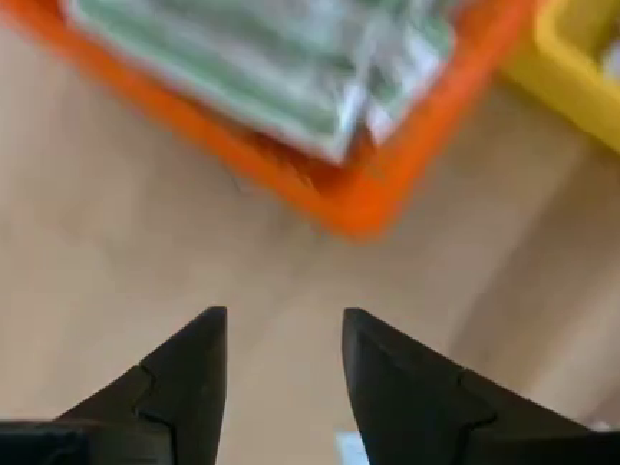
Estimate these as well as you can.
Which side of the fingers is the orange basket at pixel (356, 197) on, and how far over? Round it.
Answer: Should be 2cm to the right.
By how much should the gripper move forward to bring its tips level with the orange basket at pixel (356, 197)? Round it.
Answer: Still 3cm.
In the wrist-mounted camera's picture, how far above or below the tool's aim does the orange basket at pixel (356, 197) appear? Round it.
Answer: Estimate: 3cm up.
